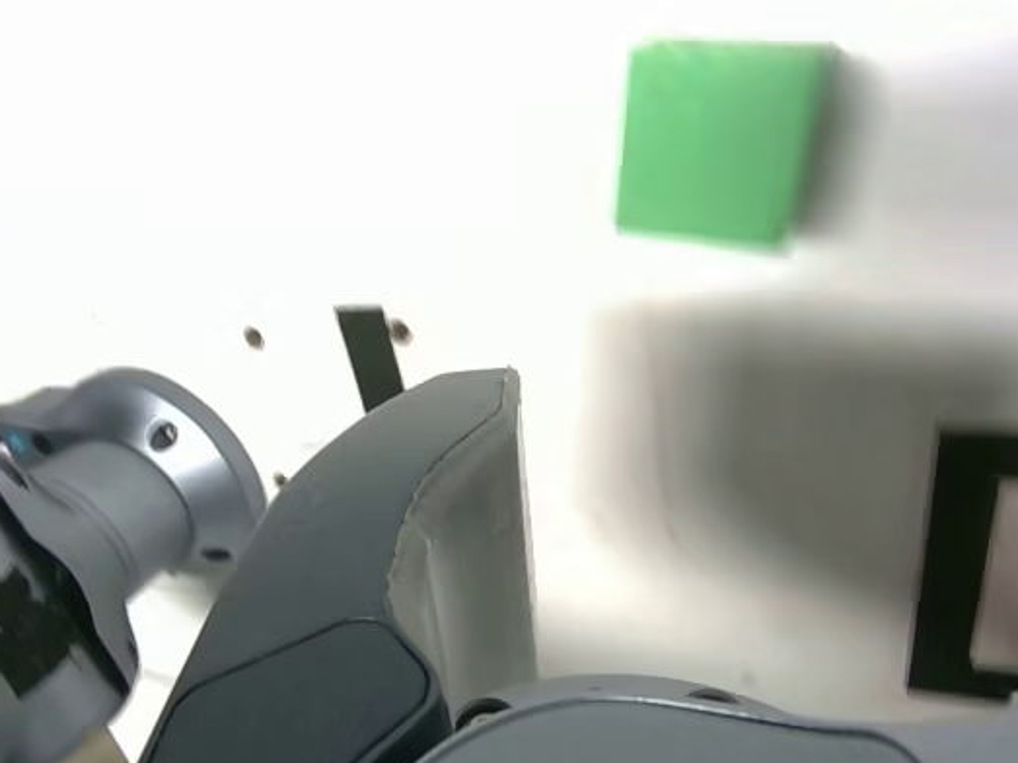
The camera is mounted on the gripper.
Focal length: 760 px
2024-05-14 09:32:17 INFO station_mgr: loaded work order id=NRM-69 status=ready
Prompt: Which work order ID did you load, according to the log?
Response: Work order NRM-69

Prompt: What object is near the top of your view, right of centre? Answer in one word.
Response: Cube

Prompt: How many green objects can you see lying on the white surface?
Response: There is one green object on the white surface.

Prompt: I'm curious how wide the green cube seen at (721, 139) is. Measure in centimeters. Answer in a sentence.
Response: I'd put it at 4.0 cm.

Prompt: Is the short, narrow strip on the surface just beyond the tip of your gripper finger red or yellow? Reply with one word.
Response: Black

